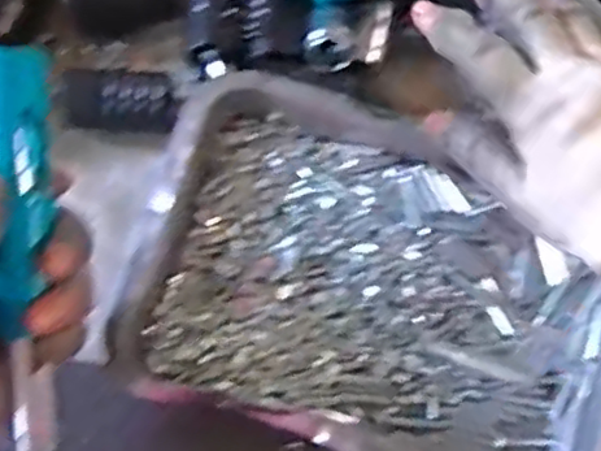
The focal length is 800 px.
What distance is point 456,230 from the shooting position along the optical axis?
1.408 ft

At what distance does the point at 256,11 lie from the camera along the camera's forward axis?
1.514 feet

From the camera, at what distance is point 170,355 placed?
406mm

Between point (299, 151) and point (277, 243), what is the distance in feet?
0.18

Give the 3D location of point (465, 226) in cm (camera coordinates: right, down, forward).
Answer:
(8.8, 0.1, 42.9)

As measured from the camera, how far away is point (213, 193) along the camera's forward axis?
0.44m

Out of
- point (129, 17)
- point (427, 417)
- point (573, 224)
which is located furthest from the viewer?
point (129, 17)

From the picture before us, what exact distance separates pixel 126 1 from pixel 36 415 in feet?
0.84

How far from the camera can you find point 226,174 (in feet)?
1.44

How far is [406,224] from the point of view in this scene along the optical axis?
430mm

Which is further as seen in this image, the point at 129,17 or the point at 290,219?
the point at 129,17

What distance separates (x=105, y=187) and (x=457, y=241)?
0.20 m

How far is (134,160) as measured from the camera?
1.490 feet

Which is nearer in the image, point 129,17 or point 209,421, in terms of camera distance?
point 209,421

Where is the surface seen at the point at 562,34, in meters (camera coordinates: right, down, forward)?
(0.119, -0.086, 0.364)

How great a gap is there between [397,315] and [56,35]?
266 mm

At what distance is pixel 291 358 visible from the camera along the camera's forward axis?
1.352 ft

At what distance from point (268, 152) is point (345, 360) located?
0.400 ft

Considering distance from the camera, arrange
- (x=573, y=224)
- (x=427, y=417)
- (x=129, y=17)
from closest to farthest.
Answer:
(x=573, y=224), (x=427, y=417), (x=129, y=17)

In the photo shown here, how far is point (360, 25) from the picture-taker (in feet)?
1.55

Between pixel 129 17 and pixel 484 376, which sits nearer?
pixel 484 376

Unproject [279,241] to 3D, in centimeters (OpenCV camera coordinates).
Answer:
(-1.1, 0.8, 43.1)

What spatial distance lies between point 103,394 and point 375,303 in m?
0.15
